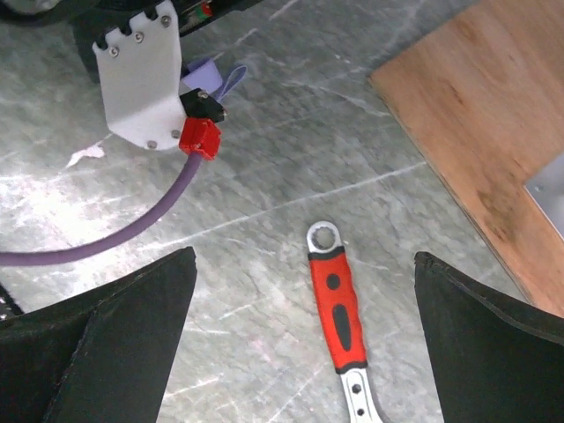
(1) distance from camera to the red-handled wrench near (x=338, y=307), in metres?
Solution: approximately 0.333 metres
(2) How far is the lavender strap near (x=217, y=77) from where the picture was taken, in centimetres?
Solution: approximately 35.2 centimetres
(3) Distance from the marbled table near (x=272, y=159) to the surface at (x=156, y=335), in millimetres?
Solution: approximately 257 millimetres
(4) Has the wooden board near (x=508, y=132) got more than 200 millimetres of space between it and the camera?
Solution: yep
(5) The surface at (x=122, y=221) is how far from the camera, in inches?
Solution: approximately 13.8 inches
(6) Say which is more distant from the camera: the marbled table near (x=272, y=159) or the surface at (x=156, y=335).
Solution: the marbled table near (x=272, y=159)
